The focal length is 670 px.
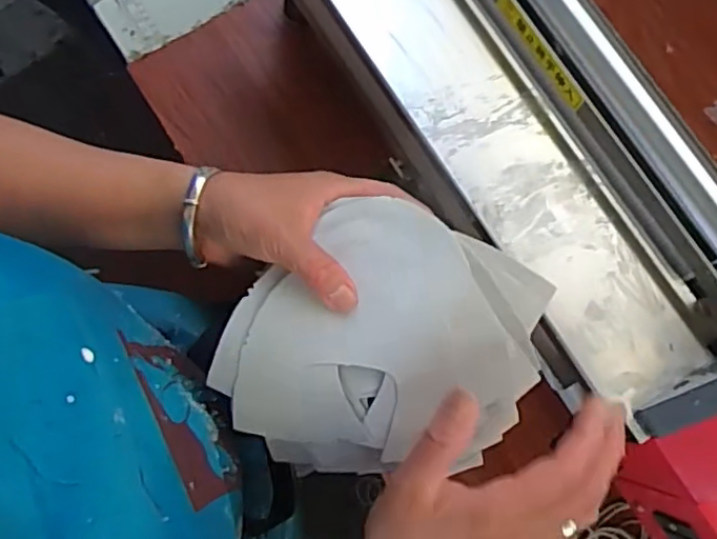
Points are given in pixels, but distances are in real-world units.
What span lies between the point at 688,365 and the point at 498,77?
0.812 ft

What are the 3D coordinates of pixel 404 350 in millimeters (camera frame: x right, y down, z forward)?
(26, 46, 380)

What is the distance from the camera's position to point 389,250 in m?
0.382

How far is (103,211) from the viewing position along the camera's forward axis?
0.393 meters

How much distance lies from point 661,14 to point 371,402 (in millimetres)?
595

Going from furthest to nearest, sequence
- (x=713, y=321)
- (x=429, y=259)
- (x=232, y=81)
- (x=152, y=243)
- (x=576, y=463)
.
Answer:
1. (x=232, y=81)
2. (x=713, y=321)
3. (x=152, y=243)
4. (x=429, y=259)
5. (x=576, y=463)

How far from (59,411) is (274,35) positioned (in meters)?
0.543

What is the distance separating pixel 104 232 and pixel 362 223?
0.160m

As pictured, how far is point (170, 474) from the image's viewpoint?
31.1cm

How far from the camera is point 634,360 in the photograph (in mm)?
461

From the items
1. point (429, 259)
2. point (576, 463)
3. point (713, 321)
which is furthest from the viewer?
point (713, 321)

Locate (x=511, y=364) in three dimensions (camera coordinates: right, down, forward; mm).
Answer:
(90, 56, 391)

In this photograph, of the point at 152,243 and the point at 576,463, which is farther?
the point at 152,243

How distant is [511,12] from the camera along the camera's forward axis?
0.481 m

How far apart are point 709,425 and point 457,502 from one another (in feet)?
0.685

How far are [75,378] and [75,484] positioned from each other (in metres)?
0.045

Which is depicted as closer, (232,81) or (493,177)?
(493,177)

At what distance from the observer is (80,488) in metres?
0.264

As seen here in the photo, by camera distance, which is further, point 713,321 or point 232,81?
point 232,81

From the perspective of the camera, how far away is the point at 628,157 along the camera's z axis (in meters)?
0.467

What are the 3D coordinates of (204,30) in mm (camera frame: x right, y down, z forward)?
(-166, -258, 719)

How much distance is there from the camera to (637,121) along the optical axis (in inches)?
18.71

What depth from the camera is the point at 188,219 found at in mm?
392
